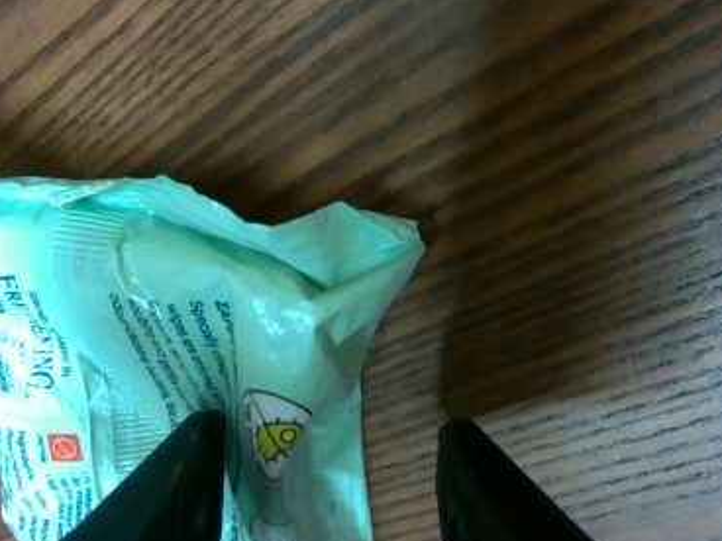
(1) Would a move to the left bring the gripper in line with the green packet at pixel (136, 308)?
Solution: Yes.
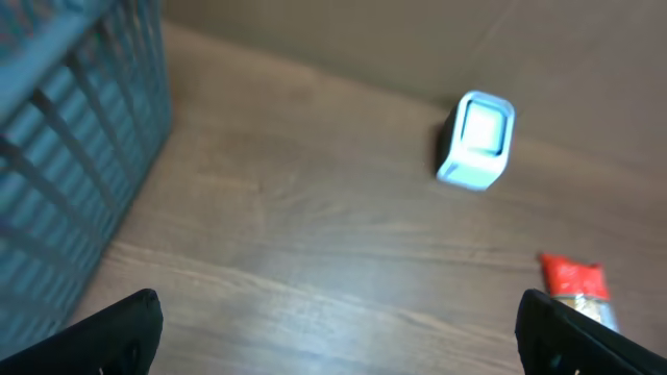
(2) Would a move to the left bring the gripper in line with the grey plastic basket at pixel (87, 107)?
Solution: Yes.
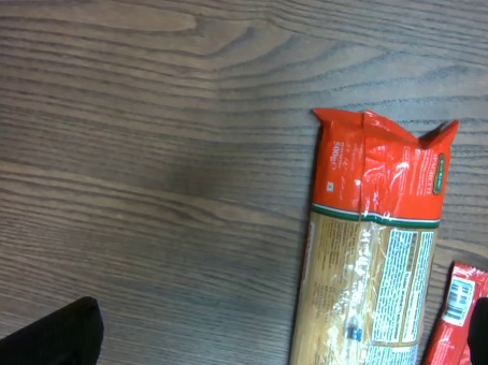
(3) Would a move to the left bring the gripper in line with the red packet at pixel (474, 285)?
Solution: No.
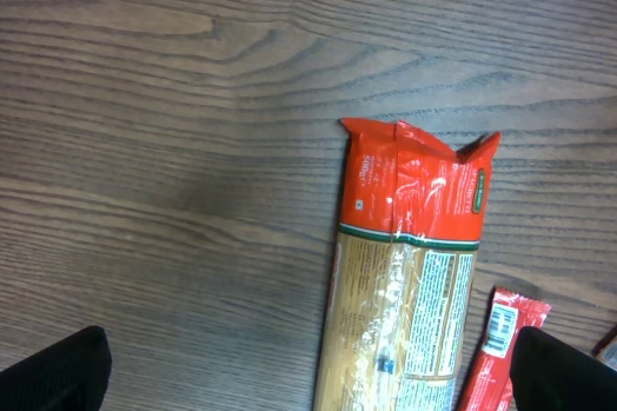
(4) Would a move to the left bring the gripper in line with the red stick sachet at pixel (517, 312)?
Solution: No.
